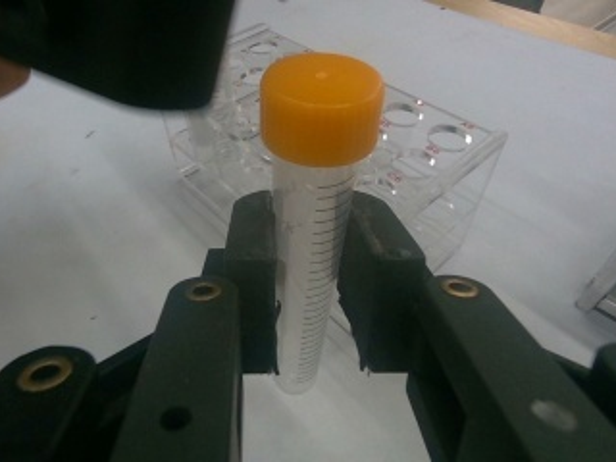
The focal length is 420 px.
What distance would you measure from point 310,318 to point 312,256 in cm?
2.2

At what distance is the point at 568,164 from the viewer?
27.5cm

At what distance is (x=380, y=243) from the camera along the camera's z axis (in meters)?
0.08

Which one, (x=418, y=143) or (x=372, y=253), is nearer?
(x=372, y=253)

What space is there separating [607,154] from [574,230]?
79 mm

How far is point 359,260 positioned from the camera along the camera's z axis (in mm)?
84

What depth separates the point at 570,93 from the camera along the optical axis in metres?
0.33

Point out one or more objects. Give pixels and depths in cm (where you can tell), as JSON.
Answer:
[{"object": "clear graduated tube", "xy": [308, 260]}, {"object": "orange cap", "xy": [322, 106], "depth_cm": 6.2}]

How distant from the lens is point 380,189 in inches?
6.16

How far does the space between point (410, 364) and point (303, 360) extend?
4.4 centimetres

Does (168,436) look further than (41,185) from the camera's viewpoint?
No

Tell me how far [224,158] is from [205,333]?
0.519 ft

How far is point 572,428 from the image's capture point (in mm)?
48

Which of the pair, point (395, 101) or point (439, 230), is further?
point (439, 230)

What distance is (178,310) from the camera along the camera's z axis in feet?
0.21

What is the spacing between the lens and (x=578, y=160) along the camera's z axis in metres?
0.28

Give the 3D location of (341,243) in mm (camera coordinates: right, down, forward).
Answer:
(7, 3, 91)

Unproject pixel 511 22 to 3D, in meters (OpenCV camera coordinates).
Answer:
(0.216, -0.223, 0.461)
